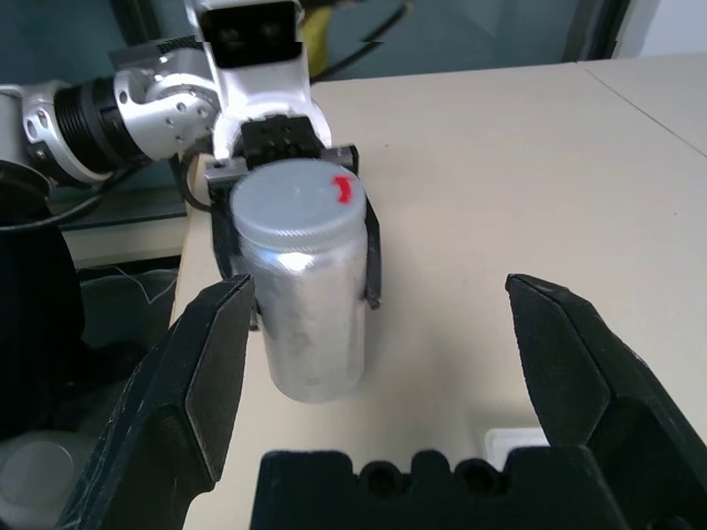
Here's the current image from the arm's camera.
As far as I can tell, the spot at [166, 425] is 0.08 meters from the camera.
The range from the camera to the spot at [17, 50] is 1.21 meters.
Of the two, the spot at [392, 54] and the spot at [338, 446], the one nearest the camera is the spot at [338, 446].
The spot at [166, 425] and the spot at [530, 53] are 1.68 meters apart.
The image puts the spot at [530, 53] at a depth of 1.44 meters.
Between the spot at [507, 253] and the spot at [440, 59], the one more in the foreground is the spot at [507, 253].
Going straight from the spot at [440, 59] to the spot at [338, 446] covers 1.33 meters.
